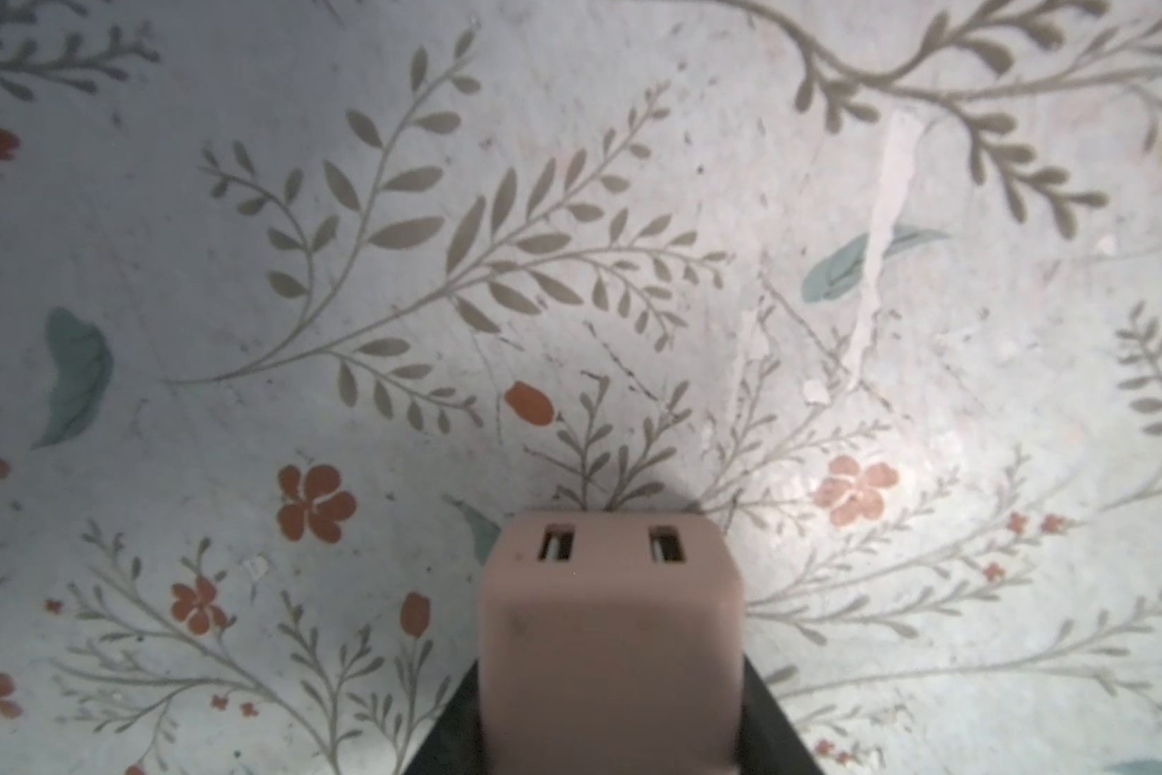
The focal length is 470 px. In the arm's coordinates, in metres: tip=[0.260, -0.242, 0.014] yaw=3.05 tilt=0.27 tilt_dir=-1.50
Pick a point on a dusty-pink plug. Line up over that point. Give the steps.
Dusty-pink plug: at (612, 639)
Going straight down, the gripper lands at: (604, 677)
Offset right in the picture ≈ 0.003 m
Offset up in the picture ≈ 0.023 m
Picture right, in the arm's axes = (cos(yaw), sin(yaw)) = (cos(3.05), sin(3.05)) = (-0.996, 0.091)
Picture up, in the arm's axes = (-sin(yaw), cos(yaw)) = (-0.091, -0.996)
Move = offset right × picture right + offset up × picture up = 0.003 × (-0.996, 0.091) + 0.023 × (-0.091, -0.996) = (-0.005, -0.023) m
New position = tip + move = (0.260, -0.242) + (-0.005, -0.023) = (0.255, -0.265) m
Length of the move = √((-0.005)² + (-0.023)²) = 0.024 m
Lined up to begin with (within 0.02 m)? 0.024 ≥ 0.02, so no
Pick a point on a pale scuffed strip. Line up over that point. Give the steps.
Pale scuffed strip: at (889, 193)
Going straight down, the gripper lands at: (604, 677)
Offset right in the picture ≈ 0.047 m
Offset up in the picture ≈ 0.085 m
Picture right, in the arm's axes = (cos(yaw), sin(yaw)) = (cos(3.05), sin(3.05)) = (-0.996, 0.091)
Picture up, in the arm's axes = (-sin(yaw), cos(yaw)) = (-0.091, -0.996)
Move = offset right × picture right + offset up × picture up = 0.047 × (-0.996, 0.091) + 0.085 × (-0.091, -0.996) = (-0.055, -0.080) m
New position = tip + move = (0.260, -0.242) + (-0.055, -0.080) = (0.205, -0.322) m
Length of the move = √((-0.055)² + (-0.080)²) = 0.097 m
Lined up to begin with (within 0.02 m)? 0.097 ≥ 0.02, so no
